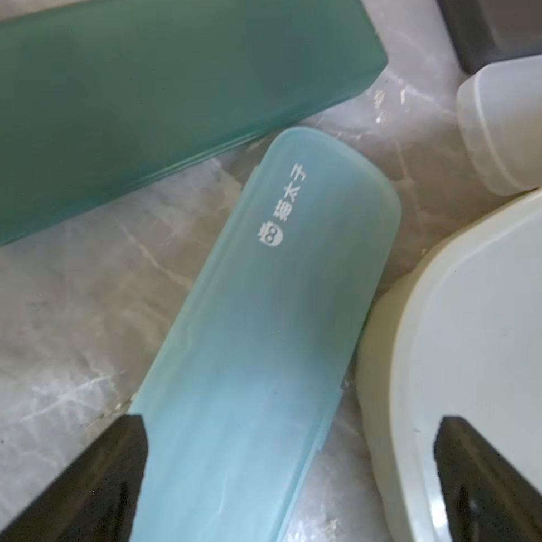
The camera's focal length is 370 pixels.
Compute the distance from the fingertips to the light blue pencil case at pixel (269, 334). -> 5.7 cm.
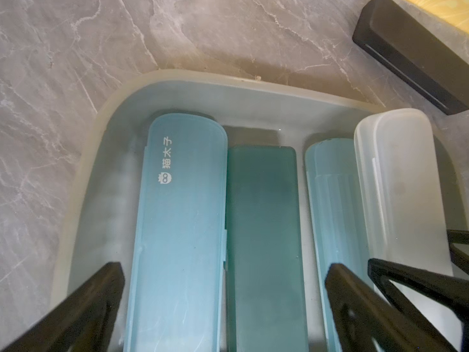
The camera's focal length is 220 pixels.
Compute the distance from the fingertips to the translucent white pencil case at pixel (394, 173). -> 17.0 cm.
